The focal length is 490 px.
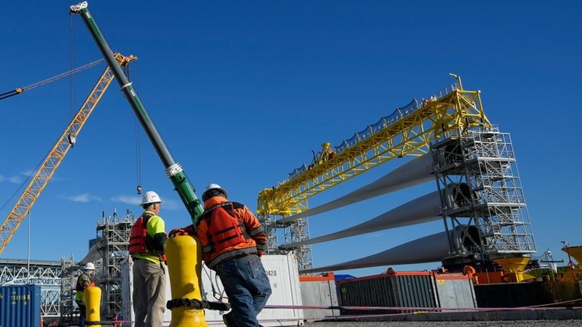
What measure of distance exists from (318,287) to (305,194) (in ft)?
86.2

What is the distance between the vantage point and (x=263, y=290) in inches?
147

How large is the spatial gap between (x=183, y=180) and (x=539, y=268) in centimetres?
2109

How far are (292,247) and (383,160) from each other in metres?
19.2

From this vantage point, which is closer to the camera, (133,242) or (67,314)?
(133,242)

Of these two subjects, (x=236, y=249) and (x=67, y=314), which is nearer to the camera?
(x=236, y=249)

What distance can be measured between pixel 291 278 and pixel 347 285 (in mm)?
5985

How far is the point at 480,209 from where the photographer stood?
28406mm

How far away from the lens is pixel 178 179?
1102 cm

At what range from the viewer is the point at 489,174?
92.9 feet

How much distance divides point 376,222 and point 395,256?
137 inches

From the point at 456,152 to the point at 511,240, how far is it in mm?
6080

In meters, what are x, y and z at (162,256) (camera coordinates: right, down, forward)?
(-1.49, 1.07, 5.63)

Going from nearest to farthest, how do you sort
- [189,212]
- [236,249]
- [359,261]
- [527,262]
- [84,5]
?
[236,249] → [189,212] → [84,5] → [527,262] → [359,261]

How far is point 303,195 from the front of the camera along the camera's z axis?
4678cm

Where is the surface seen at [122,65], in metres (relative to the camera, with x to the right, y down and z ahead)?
(-16.88, -9.79, 48.62)

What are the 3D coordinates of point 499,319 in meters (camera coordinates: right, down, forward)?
(5.76, 4.30, 13.45)

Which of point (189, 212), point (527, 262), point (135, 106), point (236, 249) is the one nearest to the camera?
point (236, 249)

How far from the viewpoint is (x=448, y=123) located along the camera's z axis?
3048cm

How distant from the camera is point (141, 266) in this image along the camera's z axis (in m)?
5.58

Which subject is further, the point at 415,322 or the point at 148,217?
the point at 415,322

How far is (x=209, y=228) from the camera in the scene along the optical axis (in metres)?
3.71

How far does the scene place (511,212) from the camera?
92.0 ft
